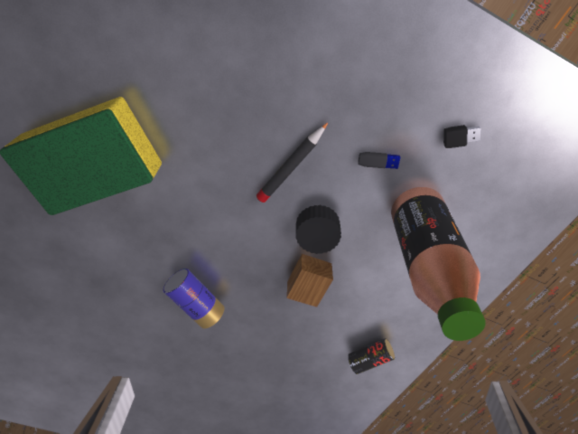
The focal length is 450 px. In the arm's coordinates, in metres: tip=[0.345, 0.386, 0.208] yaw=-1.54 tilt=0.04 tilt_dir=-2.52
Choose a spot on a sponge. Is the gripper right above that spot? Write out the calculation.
Sponge: pixel (83, 156)
Going straight down, the gripper lands at: (305, 80)
Gap right in the picture ≈ -0.180 m
Gap up in the picture ≈ -0.051 m
Picture right, in the arm's axes = (cos(yaw), sin(yaw)) = (cos(-1.54), sin(-1.54)) = (0.031, -1.000)
Picture up, in the arm's axes = (-sin(yaw), cos(yaw)) = (1.000, 0.031)
Move = gap right × picture right + gap up × picture up = -0.180 × (0.031, -1.000) + (-0.051) × (1.000, 0.031) = (-0.057, 0.178) m
Target = tip + move = (0.345, 0.386) + (-0.057, 0.178) = (0.288, 0.564) m
Length of the move = √((-0.057)² + 0.178²) = 0.187 m
Lined up (within 0.02 m)? 0.187 ≥ 0.02, so no
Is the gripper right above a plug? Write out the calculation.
Plug: pixel (378, 160)
Going straight down, the gripper lands at: (305, 80)
Gap right in the picture ≈ 0.065 m
Gap up in the picture ≈ -0.069 m
Picture right, in the arm's axes = (cos(yaw), sin(yaw)) = (cos(-1.54), sin(-1.54)) = (0.031, -1.000)
Picture up, in the arm's axes = (-sin(yaw), cos(yaw)) = (1.000, 0.031)
Move = gap right × picture right + gap up × picture up = 0.065 × (0.031, -1.000) + (-0.069) × (1.000, 0.031) = (-0.067, -0.067) m
Target = tip + move = (0.345, 0.386) + (-0.067, -0.067) = (0.278, 0.319) m
Length of the move = √((-0.067)² + (-0.067)²) = 0.095 m
Lined up (within 0.02 m)? 0.095 ≥ 0.02, so no
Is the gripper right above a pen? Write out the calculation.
Pen: pixel (290, 165)
Going straight down, the gripper lands at: (305, 80)
Gap right in the picture ≈ -0.013 m
Gap up in the picture ≈ -0.072 m
Picture right, in the arm's axes = (cos(yaw), sin(yaw)) = (cos(-1.54), sin(-1.54)) = (0.031, -1.000)
Picture up, in the arm's axes = (-sin(yaw), cos(yaw)) = (1.000, 0.031)
Move = gap right × picture right + gap up × picture up = -0.013 × (0.031, -1.000) + (-0.072) × (1.000, 0.031) = (-0.072, 0.011) m
Target = tip + move = (0.345, 0.386) + (-0.072, 0.011) = (0.273, 0.397) m
Length of the move = √((-0.072)² + 0.011²) = 0.073 m
Lined up (within 0.02 m)? 0.073 ≥ 0.02, so no
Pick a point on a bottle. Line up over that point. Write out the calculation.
Bottle: pixel (439, 261)
Going straight down, the gripper lands at: (305, 80)
Gap right in the picture ≈ 0.100 m
Gap up in the picture ≈ -0.103 m
Picture right, in the arm's axes = (cos(yaw), sin(yaw)) = (cos(-1.54), sin(-1.54)) = (0.031, -1.000)
Picture up, in the arm's axes = (-sin(yaw), cos(yaw)) = (1.000, 0.031)
Move = gap right × picture right + gap up × picture up = 0.100 × (0.031, -1.000) + (-0.103) × (1.000, 0.031) = (-0.100, -0.103) m
Target = tip + move = (0.345, 0.386) + (-0.100, -0.103) = (0.245, 0.283) m
Length of the move = √((-0.100)² + (-0.103)²) = 0.144 m
Lined up before the move (within 0.02 m)? 0.144 ≥ 0.02, so no
